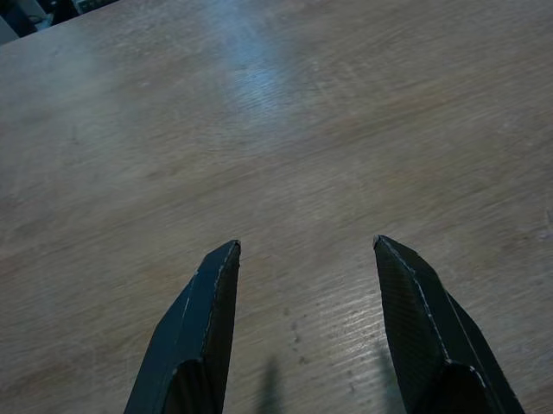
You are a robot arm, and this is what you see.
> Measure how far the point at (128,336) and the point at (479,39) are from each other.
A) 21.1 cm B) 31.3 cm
B
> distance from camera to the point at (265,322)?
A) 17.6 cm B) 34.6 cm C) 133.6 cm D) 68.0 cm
A
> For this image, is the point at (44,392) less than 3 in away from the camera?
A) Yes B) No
B
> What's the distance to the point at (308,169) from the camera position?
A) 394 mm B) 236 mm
B
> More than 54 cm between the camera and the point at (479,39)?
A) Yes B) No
B
